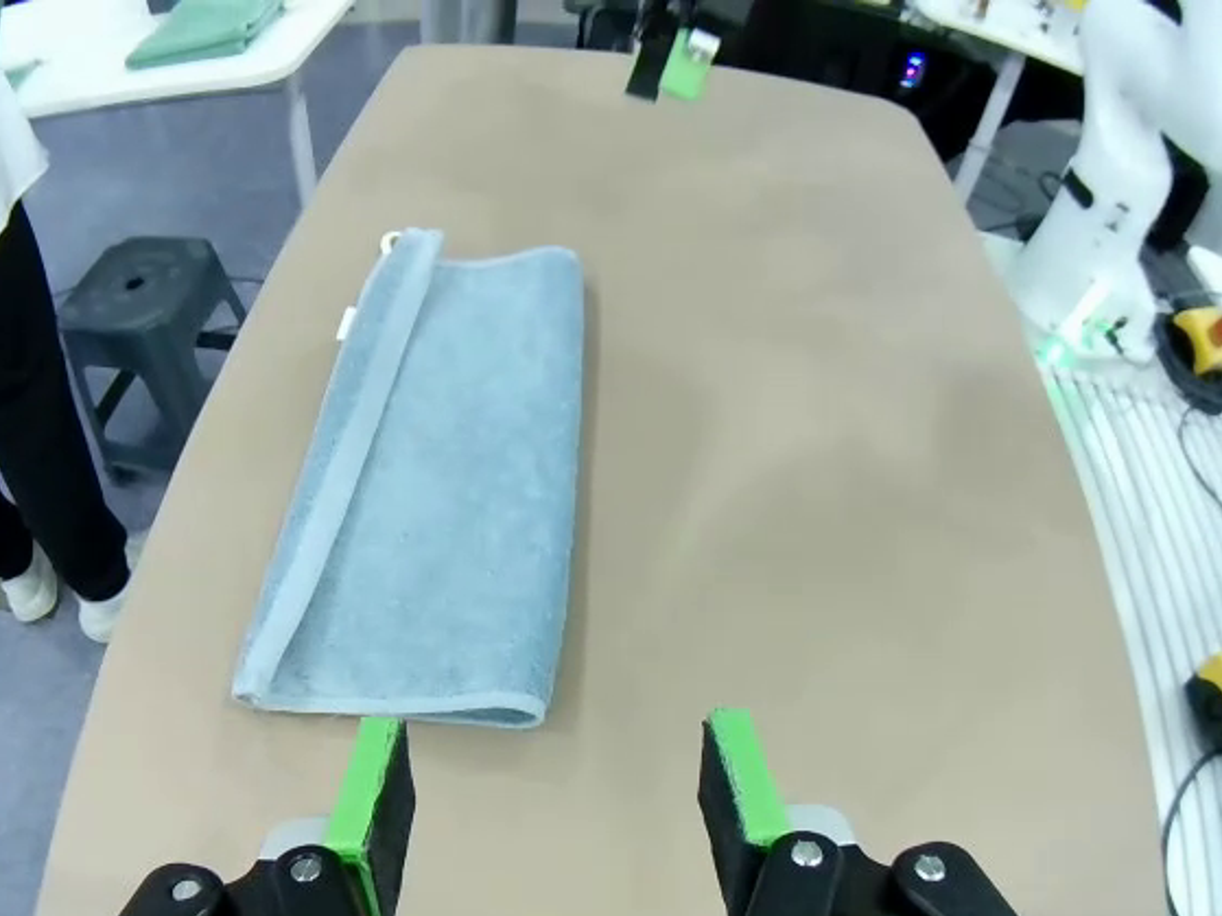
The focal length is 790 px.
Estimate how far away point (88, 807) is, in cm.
32.8
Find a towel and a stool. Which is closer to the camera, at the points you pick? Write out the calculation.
Towel: at (414, 591), depth ≈ 40.5 cm
Stool: at (132, 318), depth ≈ 117.5 cm
Compare the depths: 40.5 < 117.5
Closer to the camera: towel
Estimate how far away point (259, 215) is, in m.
2.02
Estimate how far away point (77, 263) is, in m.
1.90
